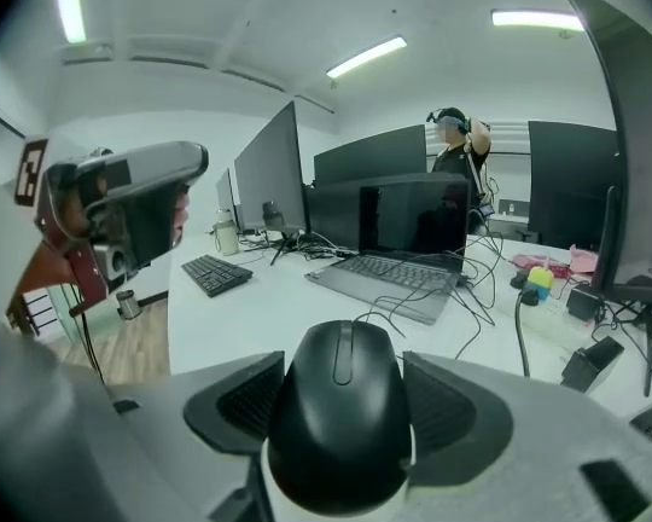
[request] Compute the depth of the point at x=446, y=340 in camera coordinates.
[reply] 20.6 centimeters
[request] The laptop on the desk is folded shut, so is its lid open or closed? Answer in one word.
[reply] Open
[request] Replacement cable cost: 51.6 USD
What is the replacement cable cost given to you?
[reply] The replacement cable cost is 51.6 USD.
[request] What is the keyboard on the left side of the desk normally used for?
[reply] It is normally used for typing text and commands into a computer.
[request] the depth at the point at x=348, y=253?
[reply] 60.5 centimeters
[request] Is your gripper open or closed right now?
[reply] The gripper is open, with its jaws apart on either side of the mouse.
